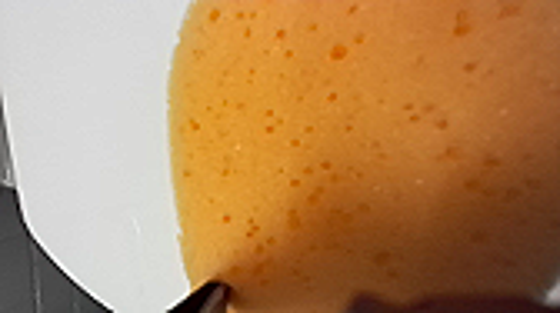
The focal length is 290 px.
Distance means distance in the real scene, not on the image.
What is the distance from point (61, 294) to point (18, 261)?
14.4 cm

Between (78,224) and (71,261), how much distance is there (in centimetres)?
4.2

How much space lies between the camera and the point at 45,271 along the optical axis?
628mm

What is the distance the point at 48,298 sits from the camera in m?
0.644

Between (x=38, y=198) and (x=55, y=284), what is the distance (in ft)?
1.679

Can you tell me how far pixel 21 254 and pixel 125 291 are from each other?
518 mm

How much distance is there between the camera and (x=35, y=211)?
0.960 feet

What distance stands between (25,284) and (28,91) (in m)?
0.545

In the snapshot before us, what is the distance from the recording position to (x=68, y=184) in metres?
0.257

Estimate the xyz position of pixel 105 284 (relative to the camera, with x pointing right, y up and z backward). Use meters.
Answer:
(-0.145, -0.109, -0.252)

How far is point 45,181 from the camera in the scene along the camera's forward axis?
276mm

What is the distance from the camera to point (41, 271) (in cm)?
62.2

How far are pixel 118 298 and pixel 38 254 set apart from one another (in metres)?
0.521

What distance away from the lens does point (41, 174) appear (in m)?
0.277

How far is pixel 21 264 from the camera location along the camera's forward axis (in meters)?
0.585

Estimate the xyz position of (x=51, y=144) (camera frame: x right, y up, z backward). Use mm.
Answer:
(-198, 13, -260)

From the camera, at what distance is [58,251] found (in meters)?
0.279

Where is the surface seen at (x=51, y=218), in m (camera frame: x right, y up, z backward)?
(-0.212, -0.057, -0.278)
